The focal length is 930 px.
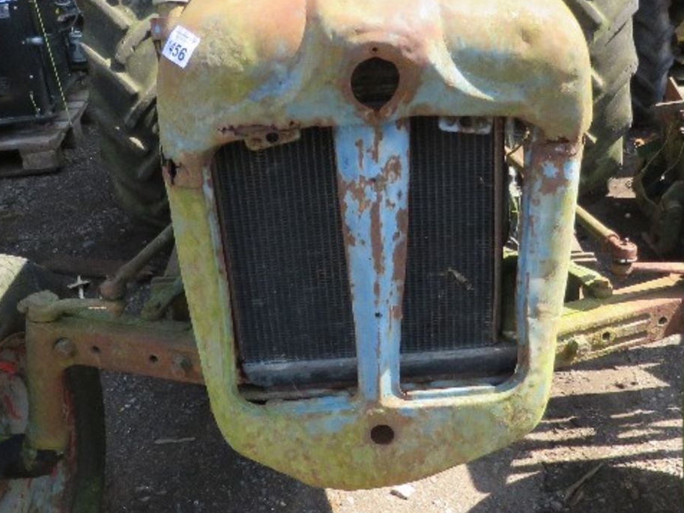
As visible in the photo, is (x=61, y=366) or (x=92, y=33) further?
(x=92, y=33)

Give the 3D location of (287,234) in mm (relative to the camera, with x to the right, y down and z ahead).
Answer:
(-122, -48, 2101)

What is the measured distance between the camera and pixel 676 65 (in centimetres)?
604

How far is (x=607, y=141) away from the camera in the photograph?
12.7 ft

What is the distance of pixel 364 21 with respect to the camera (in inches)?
69.9

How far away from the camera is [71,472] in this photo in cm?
279

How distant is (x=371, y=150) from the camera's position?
6.25 ft

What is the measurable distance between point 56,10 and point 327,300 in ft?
15.2

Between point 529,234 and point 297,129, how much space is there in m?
0.56

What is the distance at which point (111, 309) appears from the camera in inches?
95.1

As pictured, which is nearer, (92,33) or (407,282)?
(407,282)

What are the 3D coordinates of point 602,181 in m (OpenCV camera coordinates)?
(1.13, -0.32, 4.03)

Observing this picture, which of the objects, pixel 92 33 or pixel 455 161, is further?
pixel 92 33

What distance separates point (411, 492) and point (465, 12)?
1697 mm

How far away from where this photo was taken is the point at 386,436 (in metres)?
2.04

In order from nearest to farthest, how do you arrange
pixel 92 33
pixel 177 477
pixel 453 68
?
pixel 453 68
pixel 177 477
pixel 92 33

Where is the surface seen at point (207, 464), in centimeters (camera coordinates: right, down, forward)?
(-46, 72, 321)

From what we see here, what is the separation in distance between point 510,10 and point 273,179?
61cm

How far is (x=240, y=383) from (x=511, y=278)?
71cm

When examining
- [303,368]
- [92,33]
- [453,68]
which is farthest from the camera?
[92,33]

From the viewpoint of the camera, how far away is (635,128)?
5688 millimetres

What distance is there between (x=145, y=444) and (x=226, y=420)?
1.34 m

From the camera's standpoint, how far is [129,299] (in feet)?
8.82
